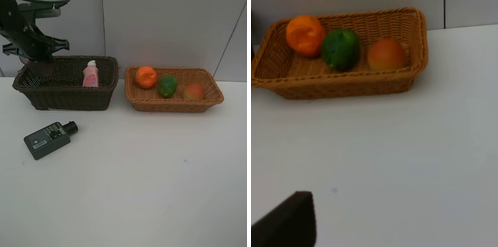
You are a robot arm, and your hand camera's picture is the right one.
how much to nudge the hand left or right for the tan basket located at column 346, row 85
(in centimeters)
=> 10.0 left
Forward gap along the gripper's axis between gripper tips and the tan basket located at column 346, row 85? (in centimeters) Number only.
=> 38.5
